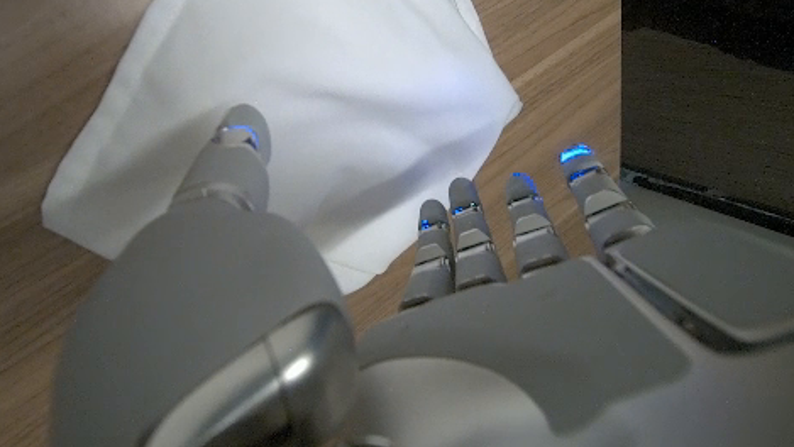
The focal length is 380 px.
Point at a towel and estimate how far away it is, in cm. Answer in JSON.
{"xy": [324, 21], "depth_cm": 19.3}
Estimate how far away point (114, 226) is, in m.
0.197
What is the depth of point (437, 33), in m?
0.215
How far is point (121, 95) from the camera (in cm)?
18.4
